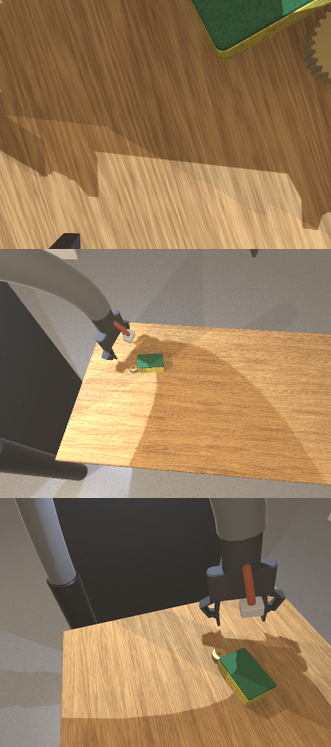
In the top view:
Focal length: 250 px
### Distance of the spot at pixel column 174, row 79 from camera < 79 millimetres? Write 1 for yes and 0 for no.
0

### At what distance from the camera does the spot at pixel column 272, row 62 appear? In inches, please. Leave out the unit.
4.2

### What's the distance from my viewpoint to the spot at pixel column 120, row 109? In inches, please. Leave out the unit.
5.0

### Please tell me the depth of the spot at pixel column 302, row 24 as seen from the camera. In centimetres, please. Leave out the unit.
10.3

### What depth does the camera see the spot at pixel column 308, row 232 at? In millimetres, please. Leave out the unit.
110

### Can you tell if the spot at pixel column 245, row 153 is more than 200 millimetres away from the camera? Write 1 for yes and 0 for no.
0

